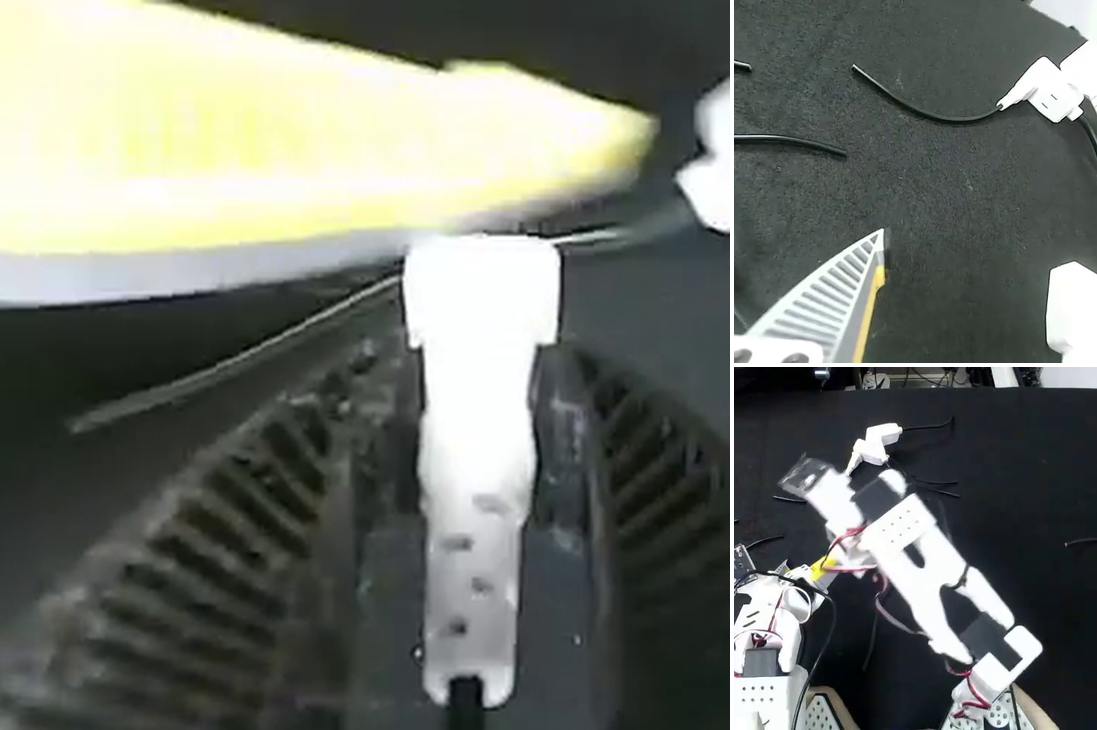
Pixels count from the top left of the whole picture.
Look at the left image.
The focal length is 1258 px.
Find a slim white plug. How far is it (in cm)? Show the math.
Position in the image: (481, 476)
Edges: (481, 237), (481, 680)
Apparent size = 680 - 237 = 443 px
Actual size ≈ 4.6 cm
Distance from the camera = focal length * actual size / apparent size = 1258 * 4.6 / 443 = 13.1 cm
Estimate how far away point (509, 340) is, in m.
0.128
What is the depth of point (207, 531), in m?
0.100
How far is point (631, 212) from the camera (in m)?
0.233
